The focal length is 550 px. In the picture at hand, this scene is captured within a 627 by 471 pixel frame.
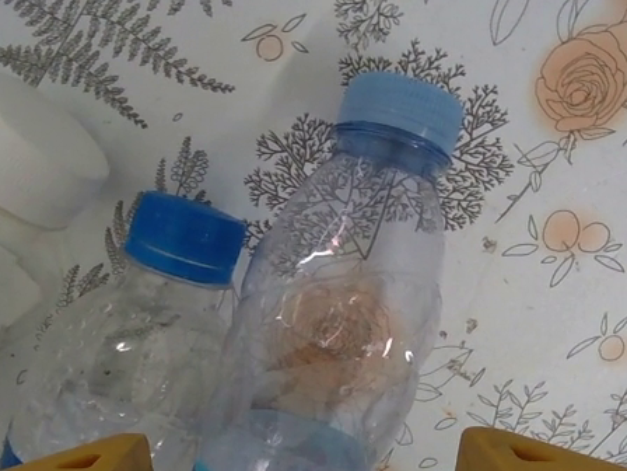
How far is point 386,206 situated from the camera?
16.7 centimetres

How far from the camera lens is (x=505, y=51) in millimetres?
159

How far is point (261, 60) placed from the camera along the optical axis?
16.0 cm

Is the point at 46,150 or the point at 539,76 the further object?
the point at 539,76

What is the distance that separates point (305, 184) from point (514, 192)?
62 millimetres

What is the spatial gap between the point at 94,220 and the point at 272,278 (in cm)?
5.8

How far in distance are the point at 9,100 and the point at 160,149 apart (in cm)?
4.4

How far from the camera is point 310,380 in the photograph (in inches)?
6.59

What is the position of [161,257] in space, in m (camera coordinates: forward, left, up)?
(0.137, 0.038, -0.005)

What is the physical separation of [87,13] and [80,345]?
0.094m

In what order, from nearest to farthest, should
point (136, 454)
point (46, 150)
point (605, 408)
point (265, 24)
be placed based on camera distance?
1. point (136, 454)
2. point (46, 150)
3. point (265, 24)
4. point (605, 408)

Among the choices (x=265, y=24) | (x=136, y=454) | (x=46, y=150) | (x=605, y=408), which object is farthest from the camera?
(x=605, y=408)

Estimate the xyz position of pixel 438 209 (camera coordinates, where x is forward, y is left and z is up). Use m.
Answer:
(0.167, -0.038, 0.008)

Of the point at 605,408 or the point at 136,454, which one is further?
the point at 605,408

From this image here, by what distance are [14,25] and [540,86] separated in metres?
0.153

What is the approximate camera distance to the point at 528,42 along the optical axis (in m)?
0.158

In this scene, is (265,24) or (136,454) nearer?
(136,454)

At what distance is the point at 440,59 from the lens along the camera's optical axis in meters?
0.159

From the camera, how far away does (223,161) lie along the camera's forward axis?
6.51 inches

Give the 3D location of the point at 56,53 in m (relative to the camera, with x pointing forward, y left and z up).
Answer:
(0.160, 0.075, 0.053)

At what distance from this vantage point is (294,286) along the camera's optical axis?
6.76 inches

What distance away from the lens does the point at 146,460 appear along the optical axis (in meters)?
0.089

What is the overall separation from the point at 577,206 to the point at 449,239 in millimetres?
39
